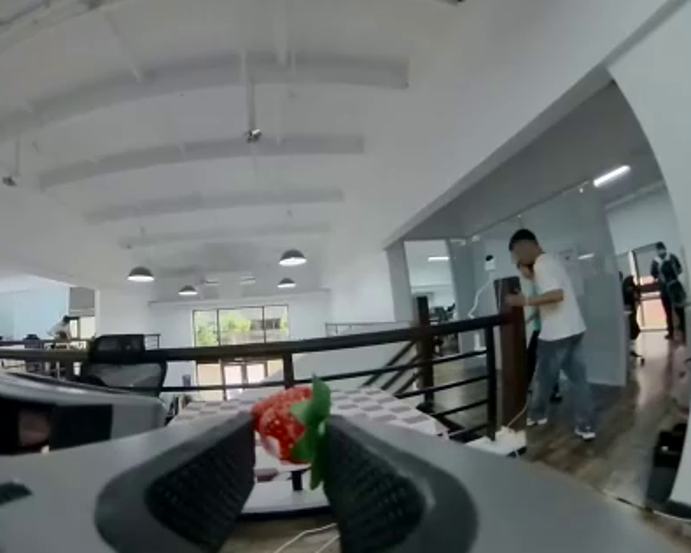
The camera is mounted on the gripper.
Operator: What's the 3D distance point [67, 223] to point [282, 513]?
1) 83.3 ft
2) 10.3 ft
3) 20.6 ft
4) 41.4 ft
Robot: 3) 20.6 ft
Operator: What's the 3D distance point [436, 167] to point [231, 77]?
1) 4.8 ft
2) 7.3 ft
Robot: 2) 7.3 ft
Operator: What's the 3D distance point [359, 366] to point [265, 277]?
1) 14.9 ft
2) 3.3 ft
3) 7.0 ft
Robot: 1) 14.9 ft
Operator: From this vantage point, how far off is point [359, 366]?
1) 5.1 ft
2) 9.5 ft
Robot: 2) 9.5 ft
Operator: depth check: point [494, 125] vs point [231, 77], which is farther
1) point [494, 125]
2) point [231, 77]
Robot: 2) point [231, 77]
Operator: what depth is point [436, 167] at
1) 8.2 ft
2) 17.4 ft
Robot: 1) 8.2 ft
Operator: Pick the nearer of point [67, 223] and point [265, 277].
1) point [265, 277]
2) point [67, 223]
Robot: 2) point [67, 223]
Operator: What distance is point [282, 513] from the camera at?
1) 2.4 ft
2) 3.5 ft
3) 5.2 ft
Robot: 2) 3.5 ft
